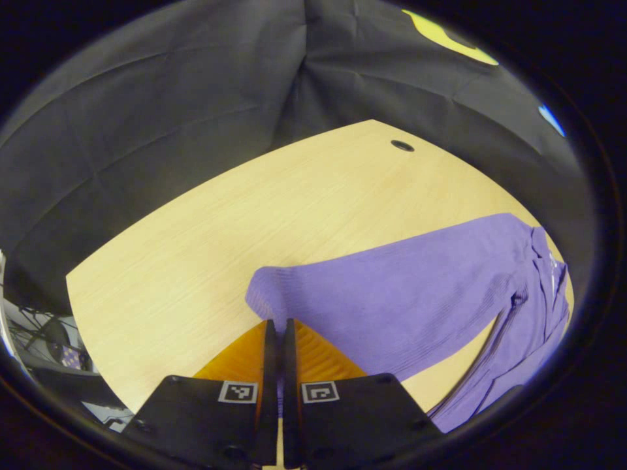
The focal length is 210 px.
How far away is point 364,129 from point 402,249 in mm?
426

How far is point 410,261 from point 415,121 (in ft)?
2.127

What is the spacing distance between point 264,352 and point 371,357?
0.315 feet

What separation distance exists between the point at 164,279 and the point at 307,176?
244mm

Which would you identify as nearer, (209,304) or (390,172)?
(209,304)

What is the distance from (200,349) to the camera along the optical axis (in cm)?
12.6

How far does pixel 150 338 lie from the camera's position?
120 millimetres

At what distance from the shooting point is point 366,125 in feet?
1.674

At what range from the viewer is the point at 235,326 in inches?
5.77

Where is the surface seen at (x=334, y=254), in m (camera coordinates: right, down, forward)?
(0.021, 0.022, 0.209)

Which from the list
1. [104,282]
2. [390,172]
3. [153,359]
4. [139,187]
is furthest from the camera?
[139,187]

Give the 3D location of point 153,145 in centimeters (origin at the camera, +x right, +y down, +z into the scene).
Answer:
(-52.9, -36.2, 49.3)

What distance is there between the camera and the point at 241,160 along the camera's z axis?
2.709 feet

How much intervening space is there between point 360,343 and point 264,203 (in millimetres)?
203

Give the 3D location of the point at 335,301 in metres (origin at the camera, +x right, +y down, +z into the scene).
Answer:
(0.020, 0.065, 0.173)

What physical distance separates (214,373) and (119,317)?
0.511 ft

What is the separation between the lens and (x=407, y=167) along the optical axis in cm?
35.7

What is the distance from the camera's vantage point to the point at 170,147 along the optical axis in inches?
21.62

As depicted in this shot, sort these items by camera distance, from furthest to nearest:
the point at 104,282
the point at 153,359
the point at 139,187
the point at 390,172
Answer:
the point at 139,187, the point at 390,172, the point at 104,282, the point at 153,359

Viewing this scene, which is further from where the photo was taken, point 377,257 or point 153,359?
point 377,257

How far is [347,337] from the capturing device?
15.1 centimetres

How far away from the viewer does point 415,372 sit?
0.126 m

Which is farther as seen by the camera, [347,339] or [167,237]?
[167,237]
